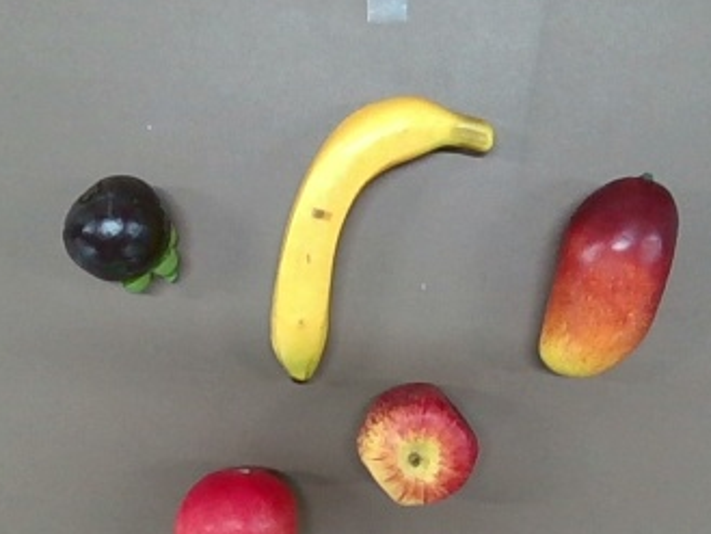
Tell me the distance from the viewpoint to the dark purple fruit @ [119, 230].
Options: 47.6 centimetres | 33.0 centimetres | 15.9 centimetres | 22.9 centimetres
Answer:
47.6 centimetres
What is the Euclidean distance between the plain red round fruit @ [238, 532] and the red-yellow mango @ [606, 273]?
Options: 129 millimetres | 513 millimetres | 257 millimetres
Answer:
257 millimetres
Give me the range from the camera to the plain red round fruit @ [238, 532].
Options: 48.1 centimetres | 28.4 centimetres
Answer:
48.1 centimetres
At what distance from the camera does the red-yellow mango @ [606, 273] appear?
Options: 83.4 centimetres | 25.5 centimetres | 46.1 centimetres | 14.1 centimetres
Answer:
46.1 centimetres
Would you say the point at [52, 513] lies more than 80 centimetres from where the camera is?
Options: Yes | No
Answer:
No
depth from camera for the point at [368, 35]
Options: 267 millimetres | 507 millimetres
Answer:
507 millimetres
